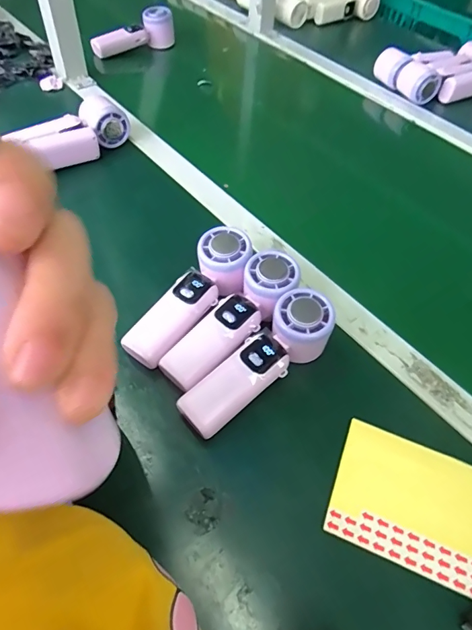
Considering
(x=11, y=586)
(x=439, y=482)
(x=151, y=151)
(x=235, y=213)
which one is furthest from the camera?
(x=151, y=151)

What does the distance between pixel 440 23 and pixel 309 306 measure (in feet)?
3.28

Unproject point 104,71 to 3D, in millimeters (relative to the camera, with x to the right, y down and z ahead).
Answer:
(-262, -485, 832)

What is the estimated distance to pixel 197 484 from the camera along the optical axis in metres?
0.34

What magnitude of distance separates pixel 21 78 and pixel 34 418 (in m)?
0.83

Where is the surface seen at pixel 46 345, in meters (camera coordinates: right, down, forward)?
(-0.043, 0.007, 0.094)

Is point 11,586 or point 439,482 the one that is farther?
point 439,482

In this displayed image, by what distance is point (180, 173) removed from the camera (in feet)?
1.93

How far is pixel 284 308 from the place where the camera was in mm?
390

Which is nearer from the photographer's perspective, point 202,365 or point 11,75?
point 202,365

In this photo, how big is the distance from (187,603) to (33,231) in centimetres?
24.4

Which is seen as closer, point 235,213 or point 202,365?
point 202,365

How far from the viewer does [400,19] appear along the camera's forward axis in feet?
3.34

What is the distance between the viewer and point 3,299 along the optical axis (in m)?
0.10

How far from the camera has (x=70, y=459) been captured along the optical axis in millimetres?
110

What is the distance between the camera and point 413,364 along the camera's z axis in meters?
0.42

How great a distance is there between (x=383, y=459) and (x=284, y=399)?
0.328ft

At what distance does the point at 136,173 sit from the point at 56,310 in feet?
1.79

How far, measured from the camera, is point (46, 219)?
0.10m

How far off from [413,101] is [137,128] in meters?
0.50

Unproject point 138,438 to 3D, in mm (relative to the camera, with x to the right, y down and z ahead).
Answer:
(-85, 107, 360)

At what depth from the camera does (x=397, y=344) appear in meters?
0.44

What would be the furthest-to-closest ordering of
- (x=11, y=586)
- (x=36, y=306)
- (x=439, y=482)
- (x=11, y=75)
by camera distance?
(x=11, y=75) > (x=439, y=482) > (x=11, y=586) > (x=36, y=306)
